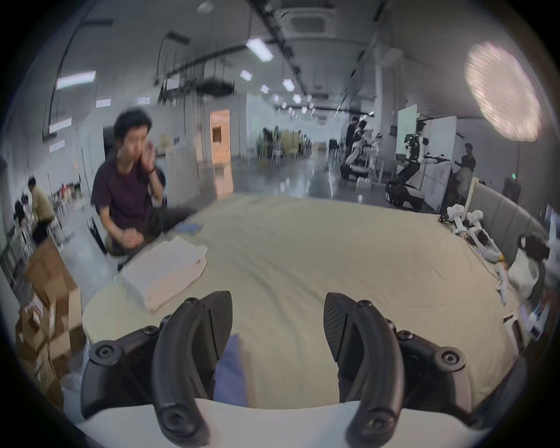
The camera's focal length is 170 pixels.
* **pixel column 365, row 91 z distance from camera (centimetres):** 455
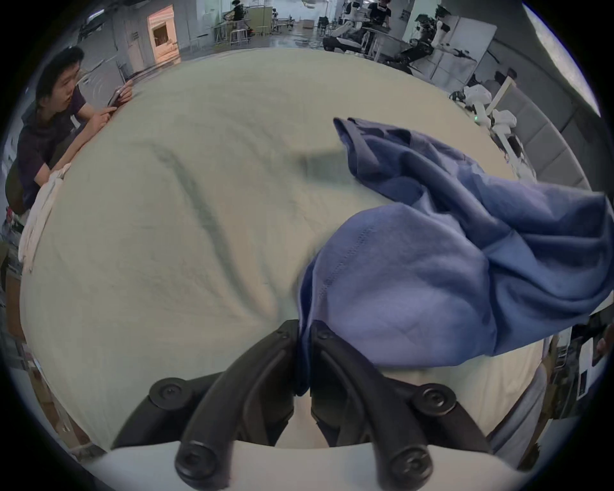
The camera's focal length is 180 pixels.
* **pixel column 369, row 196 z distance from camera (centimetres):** 17
